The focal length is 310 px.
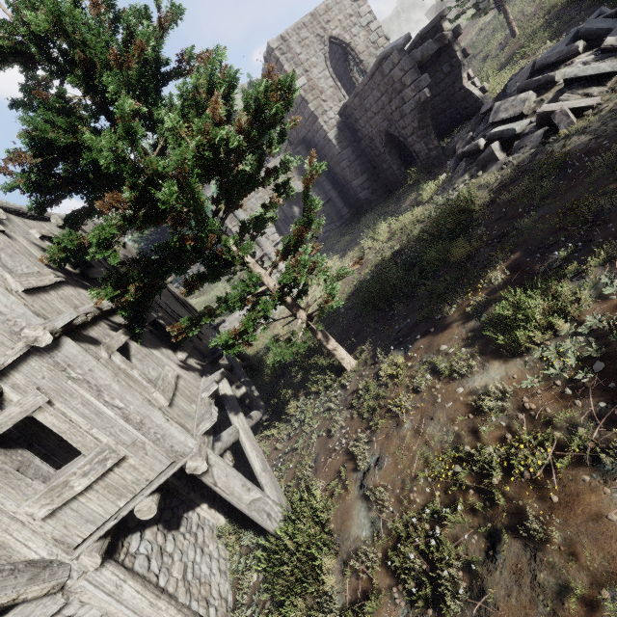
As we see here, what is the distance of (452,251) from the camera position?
7609 millimetres

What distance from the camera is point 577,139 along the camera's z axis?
710 centimetres

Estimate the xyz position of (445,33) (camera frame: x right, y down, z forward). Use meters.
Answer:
(5.64, -11.30, 12.66)

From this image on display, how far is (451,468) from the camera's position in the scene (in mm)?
4293

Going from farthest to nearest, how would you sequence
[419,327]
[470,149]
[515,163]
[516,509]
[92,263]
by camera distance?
1. [470,149]
2. [515,163]
3. [92,263]
4. [419,327]
5. [516,509]

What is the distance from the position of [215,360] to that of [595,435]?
8.09 metres

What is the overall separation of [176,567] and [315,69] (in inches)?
806

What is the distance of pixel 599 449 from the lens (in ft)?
10.5

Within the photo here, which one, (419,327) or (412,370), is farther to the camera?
(419,327)

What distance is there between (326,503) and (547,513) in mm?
3506

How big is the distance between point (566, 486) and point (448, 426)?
1.58m

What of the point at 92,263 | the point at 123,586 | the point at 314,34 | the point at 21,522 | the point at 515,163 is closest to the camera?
the point at 21,522

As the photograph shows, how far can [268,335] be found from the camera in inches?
673

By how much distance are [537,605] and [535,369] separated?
2.66m

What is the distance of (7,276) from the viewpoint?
176 inches

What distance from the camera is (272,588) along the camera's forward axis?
5172 millimetres

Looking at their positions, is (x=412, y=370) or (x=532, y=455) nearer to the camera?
(x=532, y=455)

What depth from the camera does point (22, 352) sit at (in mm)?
4086

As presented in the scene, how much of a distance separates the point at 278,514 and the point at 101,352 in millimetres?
4091

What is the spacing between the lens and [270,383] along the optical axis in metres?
12.3

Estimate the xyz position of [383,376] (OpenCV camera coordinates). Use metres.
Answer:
(1.63, 1.48, 6.72)

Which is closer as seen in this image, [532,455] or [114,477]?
[532,455]

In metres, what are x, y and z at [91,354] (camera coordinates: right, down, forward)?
(-3.30, 0.70, 4.68)
